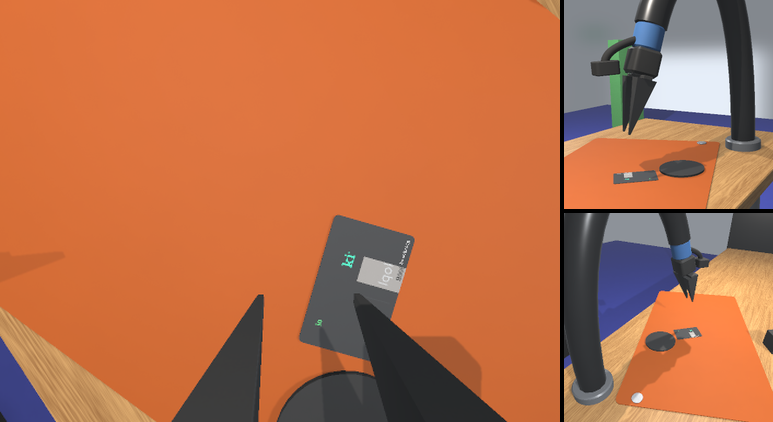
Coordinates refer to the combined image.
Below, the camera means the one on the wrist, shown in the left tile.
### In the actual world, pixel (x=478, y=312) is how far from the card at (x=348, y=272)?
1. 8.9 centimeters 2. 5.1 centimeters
1

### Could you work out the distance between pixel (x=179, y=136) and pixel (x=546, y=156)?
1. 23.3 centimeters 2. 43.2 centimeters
1

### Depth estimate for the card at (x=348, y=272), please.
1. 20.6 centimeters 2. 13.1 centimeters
1

